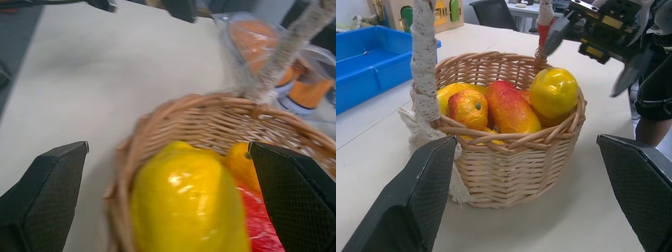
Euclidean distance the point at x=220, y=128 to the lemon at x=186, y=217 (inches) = 5.4
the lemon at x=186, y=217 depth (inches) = 4.3
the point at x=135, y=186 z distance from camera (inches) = 5.1
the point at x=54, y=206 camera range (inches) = 2.6
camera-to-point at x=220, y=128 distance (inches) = 9.2
